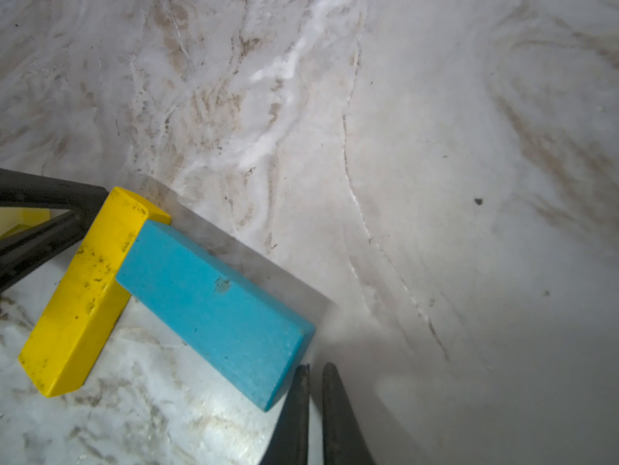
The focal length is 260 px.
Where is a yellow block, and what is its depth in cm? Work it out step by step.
Position in the image: (82, 294)
Endpoints: (62, 279), (121, 312)
Apparent size = sqrt((121 - 62)**2 + (312 - 279)**2) = 68 px
Real size ~ 3.2 cm
Distance = focal length * real size / apparent size = 260 * 3.2 / 68 = 12.2 cm
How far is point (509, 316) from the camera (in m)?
0.087
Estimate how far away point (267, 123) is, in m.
0.130
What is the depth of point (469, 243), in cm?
9.4
